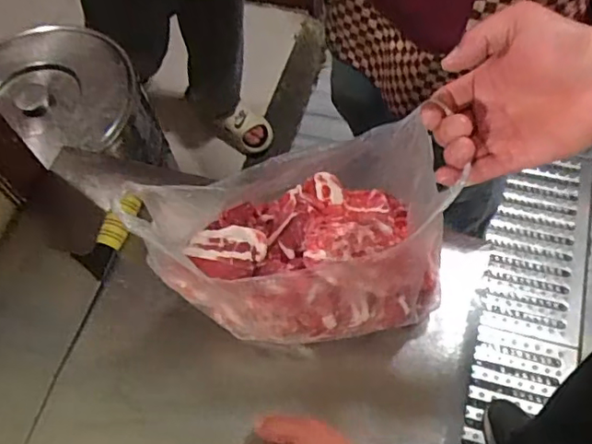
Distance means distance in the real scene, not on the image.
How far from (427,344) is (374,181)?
0.187 meters

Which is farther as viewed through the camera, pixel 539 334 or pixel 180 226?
pixel 539 334

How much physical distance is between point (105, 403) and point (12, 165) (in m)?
0.322

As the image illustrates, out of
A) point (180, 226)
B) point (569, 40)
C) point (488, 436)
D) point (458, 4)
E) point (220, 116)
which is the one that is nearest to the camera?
point (569, 40)

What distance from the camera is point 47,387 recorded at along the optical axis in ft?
2.137

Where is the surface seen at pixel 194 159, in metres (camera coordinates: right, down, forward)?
(-0.289, -0.178, 1.676)

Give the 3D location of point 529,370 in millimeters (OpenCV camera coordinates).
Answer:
(543, 345, 1329)

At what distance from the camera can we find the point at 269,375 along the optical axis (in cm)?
65.0

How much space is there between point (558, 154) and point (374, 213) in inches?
7.89

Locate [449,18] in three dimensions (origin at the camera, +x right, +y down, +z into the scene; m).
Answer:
(0.204, -0.270, 0.765)

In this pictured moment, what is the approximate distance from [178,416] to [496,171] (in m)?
0.405

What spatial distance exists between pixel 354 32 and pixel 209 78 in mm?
649

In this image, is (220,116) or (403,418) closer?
(403,418)

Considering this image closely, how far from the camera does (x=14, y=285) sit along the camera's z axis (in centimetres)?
72.3

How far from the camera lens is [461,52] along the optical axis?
0.407 meters

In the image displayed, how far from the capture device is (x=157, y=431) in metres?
0.610

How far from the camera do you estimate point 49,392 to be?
64.8 centimetres

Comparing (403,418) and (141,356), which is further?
(141,356)

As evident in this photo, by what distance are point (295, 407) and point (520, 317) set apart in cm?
94.2

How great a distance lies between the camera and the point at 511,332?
136.9 centimetres

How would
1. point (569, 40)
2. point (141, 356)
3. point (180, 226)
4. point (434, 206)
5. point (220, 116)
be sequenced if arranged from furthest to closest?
point (220, 116) → point (141, 356) → point (180, 226) → point (434, 206) → point (569, 40)

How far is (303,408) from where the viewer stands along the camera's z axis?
2.016ft

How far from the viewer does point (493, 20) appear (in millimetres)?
397
